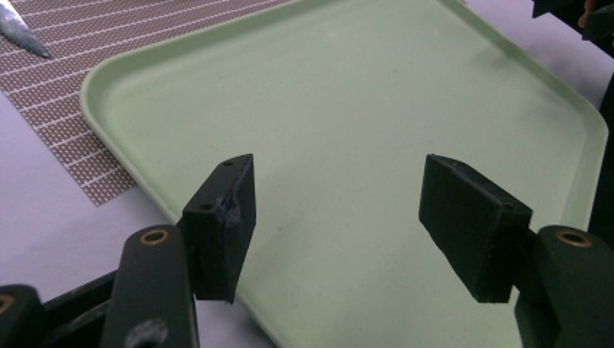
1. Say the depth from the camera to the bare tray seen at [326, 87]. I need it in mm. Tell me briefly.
Around 225 mm.
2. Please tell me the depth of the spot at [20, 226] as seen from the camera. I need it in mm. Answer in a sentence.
The depth is 128 mm.
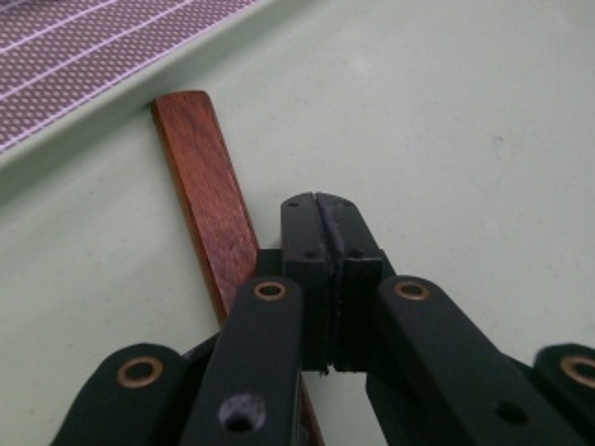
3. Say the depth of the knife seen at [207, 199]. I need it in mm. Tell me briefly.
Around 104 mm.
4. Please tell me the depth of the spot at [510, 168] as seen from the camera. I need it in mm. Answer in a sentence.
The depth is 155 mm.
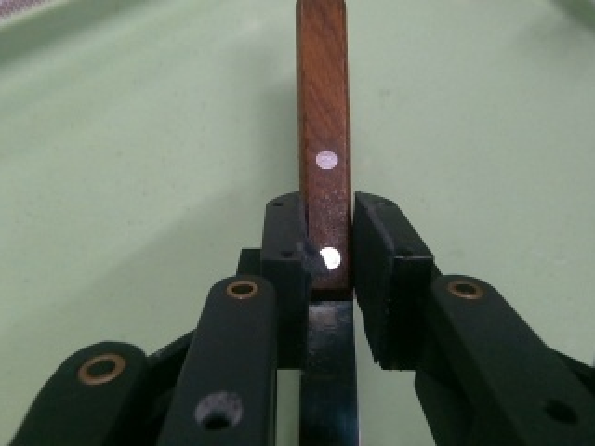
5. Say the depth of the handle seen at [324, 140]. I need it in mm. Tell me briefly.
Around 99 mm.
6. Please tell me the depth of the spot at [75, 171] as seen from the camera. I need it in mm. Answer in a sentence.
The depth is 115 mm.
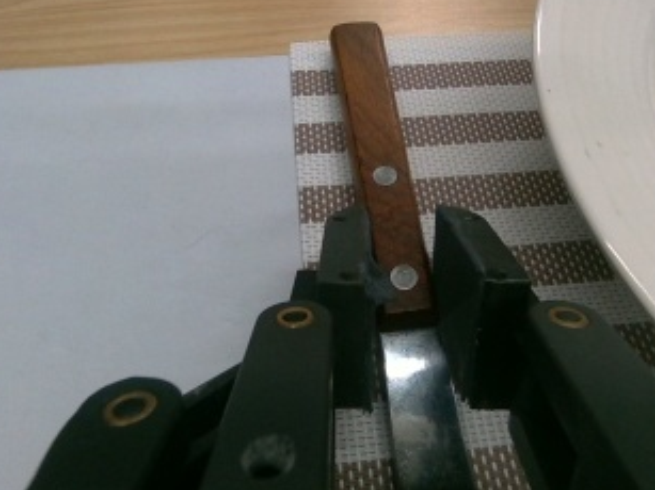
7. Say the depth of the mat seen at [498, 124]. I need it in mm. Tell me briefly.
Around 134 mm.
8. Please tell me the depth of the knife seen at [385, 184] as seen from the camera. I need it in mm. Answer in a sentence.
The depth is 100 mm.
